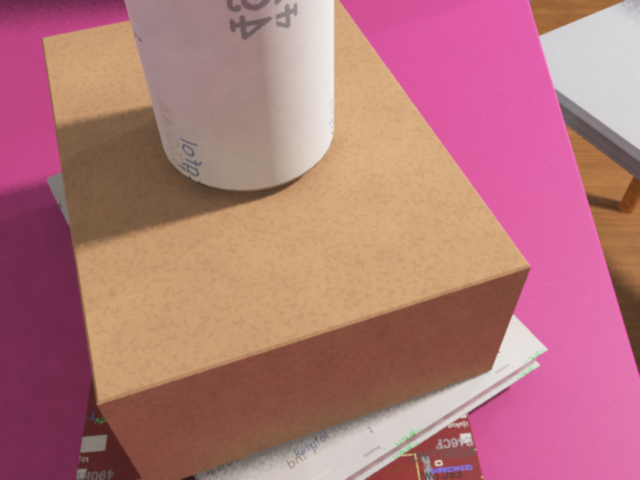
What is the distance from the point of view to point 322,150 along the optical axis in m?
0.24

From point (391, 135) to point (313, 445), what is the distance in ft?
0.41

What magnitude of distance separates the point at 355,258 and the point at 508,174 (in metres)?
0.19

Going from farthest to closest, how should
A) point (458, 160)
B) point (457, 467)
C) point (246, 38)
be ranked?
point (458, 160) → point (457, 467) → point (246, 38)

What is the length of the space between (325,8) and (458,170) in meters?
0.08

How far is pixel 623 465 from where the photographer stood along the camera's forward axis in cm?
26.9

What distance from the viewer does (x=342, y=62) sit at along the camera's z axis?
289mm

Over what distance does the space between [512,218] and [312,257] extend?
176mm

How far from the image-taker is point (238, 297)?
209mm

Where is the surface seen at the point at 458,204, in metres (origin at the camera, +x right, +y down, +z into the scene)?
(0.049, -0.013, 0.233)

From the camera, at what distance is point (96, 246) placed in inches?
8.79

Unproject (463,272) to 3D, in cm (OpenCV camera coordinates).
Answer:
(4.7, 1.1, 21.4)

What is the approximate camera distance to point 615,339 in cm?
30.7

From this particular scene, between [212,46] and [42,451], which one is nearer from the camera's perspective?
[212,46]

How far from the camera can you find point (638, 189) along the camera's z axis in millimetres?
1130

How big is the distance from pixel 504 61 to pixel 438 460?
0.29 meters

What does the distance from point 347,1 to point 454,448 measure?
1.182 feet

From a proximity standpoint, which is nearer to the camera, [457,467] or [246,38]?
[246,38]

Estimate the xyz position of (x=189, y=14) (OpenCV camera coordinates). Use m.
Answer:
(-0.036, -0.062, 0.180)

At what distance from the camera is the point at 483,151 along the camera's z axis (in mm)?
392

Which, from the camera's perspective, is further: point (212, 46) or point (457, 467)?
point (457, 467)

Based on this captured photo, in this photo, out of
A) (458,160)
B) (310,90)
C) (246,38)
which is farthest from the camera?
(458,160)

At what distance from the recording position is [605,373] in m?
0.30
